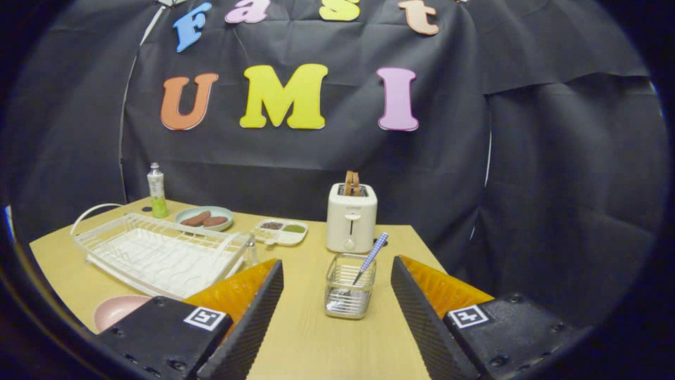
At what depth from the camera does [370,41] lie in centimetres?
75.3

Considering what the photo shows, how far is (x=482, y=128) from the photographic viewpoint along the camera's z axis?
794mm

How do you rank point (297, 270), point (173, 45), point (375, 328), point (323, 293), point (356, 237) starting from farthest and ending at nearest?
point (173, 45) > point (356, 237) > point (297, 270) > point (323, 293) > point (375, 328)

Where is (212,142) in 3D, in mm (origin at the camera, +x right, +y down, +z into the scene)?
(-526, -220, 829)

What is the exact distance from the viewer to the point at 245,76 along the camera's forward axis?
2.529ft

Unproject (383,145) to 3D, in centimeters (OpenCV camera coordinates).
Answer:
(18.0, -20.0, 85.7)

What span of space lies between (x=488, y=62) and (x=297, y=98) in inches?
34.74

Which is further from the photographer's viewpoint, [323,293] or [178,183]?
[178,183]

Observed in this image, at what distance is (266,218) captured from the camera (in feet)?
2.59

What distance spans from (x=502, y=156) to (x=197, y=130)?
1.28m

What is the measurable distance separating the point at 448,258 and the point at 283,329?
0.94 meters

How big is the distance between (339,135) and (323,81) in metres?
0.26

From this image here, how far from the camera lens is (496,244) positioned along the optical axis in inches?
28.34

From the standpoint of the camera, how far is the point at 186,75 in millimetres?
741

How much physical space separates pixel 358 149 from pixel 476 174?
0.53m

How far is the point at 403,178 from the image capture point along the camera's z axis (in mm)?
890

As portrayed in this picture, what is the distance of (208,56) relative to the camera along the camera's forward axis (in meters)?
0.73

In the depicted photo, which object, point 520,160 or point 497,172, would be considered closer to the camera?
point 520,160

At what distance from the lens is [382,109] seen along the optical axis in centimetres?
82.1

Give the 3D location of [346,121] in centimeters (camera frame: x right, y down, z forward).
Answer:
(3.4, -29.9, 83.3)

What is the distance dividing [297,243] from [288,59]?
0.80m

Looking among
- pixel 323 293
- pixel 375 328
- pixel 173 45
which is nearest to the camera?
pixel 375 328

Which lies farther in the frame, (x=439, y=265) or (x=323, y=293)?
(x=439, y=265)
